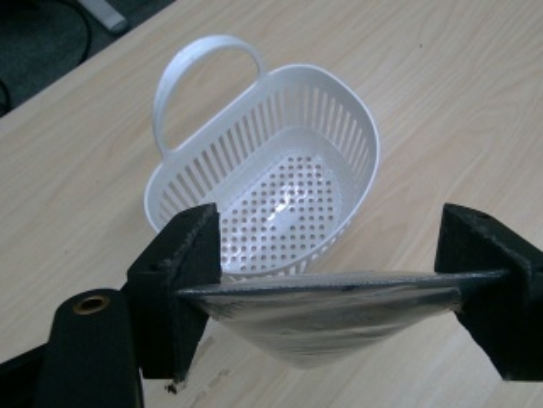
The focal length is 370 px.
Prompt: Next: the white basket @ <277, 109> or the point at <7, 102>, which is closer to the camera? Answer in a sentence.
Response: Pretty sure it's the white basket @ <277, 109>.

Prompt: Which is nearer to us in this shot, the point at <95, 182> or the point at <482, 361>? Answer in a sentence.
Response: The point at <482, 361> is the nearer one.

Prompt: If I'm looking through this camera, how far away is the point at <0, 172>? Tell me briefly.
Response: 363mm or so.

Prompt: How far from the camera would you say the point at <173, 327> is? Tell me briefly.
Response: About 73mm from the camera.

